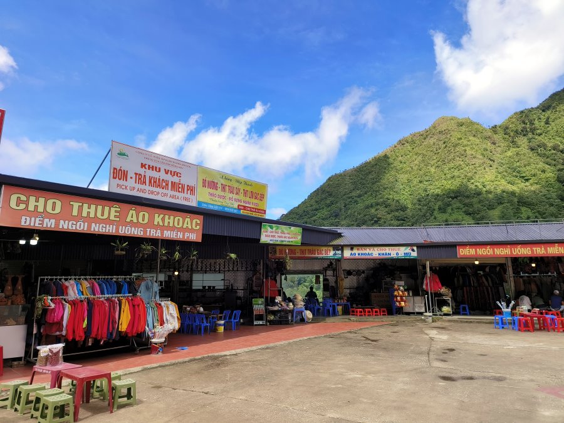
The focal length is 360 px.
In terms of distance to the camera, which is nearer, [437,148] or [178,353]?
[178,353]

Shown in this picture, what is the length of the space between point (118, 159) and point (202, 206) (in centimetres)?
321

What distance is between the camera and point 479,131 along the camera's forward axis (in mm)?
65625

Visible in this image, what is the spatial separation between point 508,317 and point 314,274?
9.52 m

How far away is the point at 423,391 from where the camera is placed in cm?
588

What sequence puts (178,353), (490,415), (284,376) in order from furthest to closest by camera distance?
(178,353)
(284,376)
(490,415)

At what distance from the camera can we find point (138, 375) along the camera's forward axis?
23.9ft

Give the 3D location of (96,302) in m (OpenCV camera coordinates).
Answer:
(-4.49, 2.20, 8.58)

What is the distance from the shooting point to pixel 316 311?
59.1 feet

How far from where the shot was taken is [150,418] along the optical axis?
498cm

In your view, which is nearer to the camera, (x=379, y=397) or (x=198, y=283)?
(x=379, y=397)

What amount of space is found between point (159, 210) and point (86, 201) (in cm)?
197

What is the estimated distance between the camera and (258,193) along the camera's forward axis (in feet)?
49.6

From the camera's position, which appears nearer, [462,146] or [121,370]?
[121,370]

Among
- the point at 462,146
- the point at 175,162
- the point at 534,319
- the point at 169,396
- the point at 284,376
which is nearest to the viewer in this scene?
the point at 169,396

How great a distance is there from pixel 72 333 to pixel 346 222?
47.2m

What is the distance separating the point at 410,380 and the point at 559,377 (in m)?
2.78

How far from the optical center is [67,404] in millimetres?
5504

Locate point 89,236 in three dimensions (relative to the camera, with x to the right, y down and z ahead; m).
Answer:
(-7.26, 0.94, 13.38)

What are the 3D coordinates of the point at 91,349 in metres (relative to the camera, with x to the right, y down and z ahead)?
(-5.05, 3.66, 9.43)

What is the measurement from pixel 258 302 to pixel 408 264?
9.43 metres

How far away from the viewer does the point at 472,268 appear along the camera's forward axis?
62.0 feet

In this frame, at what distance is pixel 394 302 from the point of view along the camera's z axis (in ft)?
58.3
